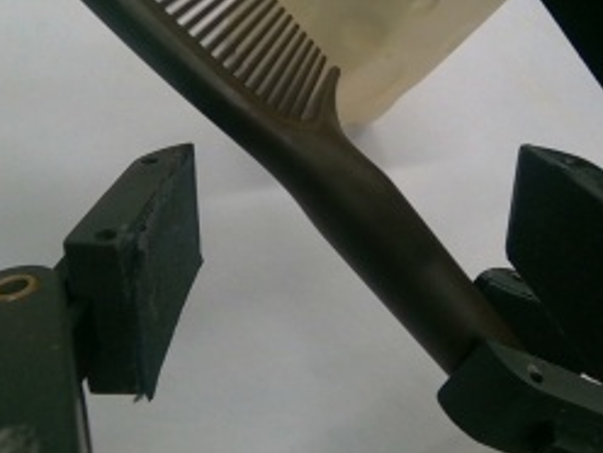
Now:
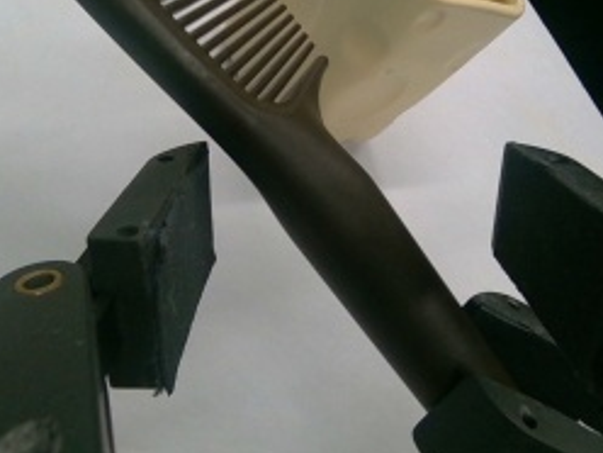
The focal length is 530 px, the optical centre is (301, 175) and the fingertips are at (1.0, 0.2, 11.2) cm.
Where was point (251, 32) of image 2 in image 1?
[257, 37]
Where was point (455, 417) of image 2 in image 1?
[473, 379]
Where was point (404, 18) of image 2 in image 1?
[400, 4]
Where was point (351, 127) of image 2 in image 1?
[354, 111]
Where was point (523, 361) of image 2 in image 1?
[527, 319]
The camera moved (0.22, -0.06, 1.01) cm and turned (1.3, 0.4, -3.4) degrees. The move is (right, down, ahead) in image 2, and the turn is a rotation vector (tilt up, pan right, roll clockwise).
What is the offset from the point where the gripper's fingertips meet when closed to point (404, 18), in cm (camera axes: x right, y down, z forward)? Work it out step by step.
Same point in image 1: (400, 4)
Lens distortion: small
Corrected for the turn = (400, 4) rotated by (-1.3, -0.4, 3.4) degrees = (405, 23)
Shift in y = 23 - 18 = 5 px, too small to triangulate
Depth by eye ≈ 18.8 cm
Right of the camera = (x - centre x) × depth / focal length = (404 - 301) × 18.8 / 530 = 3.7 cm
Down from the camera = (y - centre y) × depth / focal length = (18 - 175) × 18.8 / 530 = -5.6 cm
Offset = (right, down, depth) - fingertips = (3.7, -5.6, 18.8) - (1.0, 0.2, 11.2) = (2.7, -5.8, 7.6) cm
Would closing now pinch that exact spot? no
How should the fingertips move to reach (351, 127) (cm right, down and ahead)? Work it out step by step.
Same point in image 1: (354, 111)
Lens distortion: small
Corrected for the turn = (354, 111) rotated by (-1.3, -0.4, 3.4) degrees = (353, 126)
Shift in x = 353 - 351 = 2 px, too small to triangulate
Depth by eye ≈ 26.0 cm
Right of the camera = (x - centre x) × depth / focal length = (351 - 301) × 26.0 / 530 = 2.5 cm
Down from the camera = (y - centre y) × depth / focal length = (127 - 175) × 26.0 / 530 = -2.4 cm
Offset = (right, down, depth) - fingertips = (2.5, -2.4, 26.0) - (1.0, 0.2, 11.2) = (1.5, -2.6, 14.8) cm
Would closing now pinch that exact spot? no
